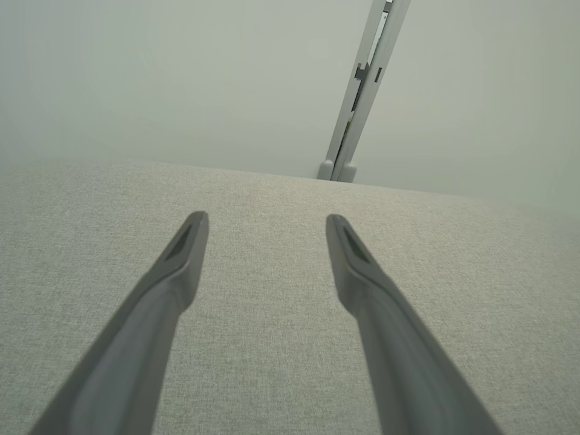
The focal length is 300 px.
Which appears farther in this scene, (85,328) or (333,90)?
(333,90)

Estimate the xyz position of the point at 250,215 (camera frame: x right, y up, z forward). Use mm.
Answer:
(-48, 2, 357)

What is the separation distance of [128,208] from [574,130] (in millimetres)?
1160

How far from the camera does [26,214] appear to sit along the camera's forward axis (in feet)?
0.938

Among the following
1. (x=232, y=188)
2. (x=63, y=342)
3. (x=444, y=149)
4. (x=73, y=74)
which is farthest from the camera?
(x=444, y=149)

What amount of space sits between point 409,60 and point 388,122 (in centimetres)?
15.7

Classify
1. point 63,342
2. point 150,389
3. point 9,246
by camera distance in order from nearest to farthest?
point 150,389, point 63,342, point 9,246

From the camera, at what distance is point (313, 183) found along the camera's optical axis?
0.470 m

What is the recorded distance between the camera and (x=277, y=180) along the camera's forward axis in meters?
0.453

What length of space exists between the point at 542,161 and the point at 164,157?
1112 millimetres

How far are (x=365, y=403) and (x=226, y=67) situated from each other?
0.693m

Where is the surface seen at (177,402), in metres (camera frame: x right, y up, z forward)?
(-0.075, -0.125, 0.191)

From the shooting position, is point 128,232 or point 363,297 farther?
point 128,232

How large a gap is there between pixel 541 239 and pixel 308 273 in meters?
0.401

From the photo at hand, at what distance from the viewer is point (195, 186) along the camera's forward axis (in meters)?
0.387

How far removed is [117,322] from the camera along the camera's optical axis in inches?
2.42

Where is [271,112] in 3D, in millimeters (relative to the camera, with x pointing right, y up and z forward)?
(-47, 274, 749)

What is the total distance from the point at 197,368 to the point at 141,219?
7.00 inches

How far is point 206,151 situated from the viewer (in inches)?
31.00

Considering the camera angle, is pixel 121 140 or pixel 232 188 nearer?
pixel 232 188

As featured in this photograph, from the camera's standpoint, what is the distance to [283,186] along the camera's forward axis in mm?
437

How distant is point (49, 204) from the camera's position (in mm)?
304

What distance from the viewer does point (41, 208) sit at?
295 mm
